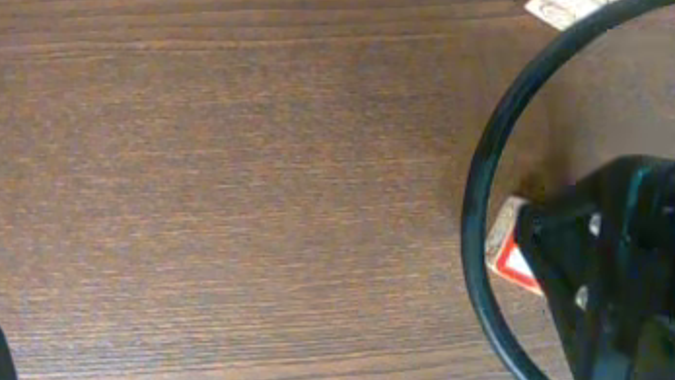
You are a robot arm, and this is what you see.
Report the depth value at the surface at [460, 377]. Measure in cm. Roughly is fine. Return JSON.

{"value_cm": 28}

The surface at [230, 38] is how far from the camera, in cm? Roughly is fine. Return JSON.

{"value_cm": 28}

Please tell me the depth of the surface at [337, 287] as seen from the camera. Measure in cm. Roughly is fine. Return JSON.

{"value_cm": 28}

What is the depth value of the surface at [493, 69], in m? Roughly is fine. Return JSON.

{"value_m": 0.27}

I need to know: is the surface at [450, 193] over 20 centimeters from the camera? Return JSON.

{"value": true}

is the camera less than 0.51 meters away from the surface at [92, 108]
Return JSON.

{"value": true}

